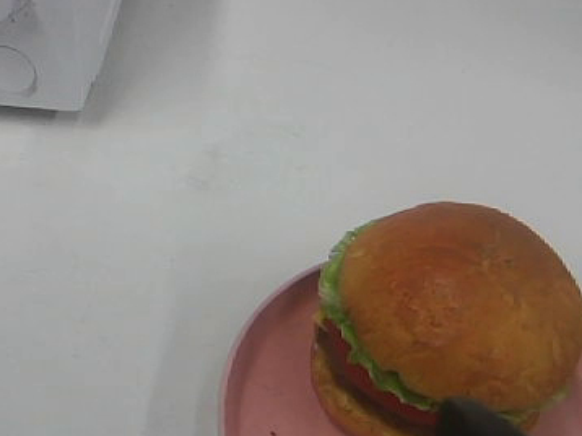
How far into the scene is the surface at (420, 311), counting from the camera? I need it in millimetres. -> Depth: 333 millimetres.
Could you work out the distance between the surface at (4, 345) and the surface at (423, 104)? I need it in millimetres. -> About 325 millimetres.
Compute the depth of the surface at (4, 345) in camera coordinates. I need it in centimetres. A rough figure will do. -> It's about 40 centimetres away.
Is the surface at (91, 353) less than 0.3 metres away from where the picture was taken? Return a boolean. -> False
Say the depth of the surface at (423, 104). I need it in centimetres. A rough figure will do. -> I'd say 57 centimetres.
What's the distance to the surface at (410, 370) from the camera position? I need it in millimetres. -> That's 335 millimetres.
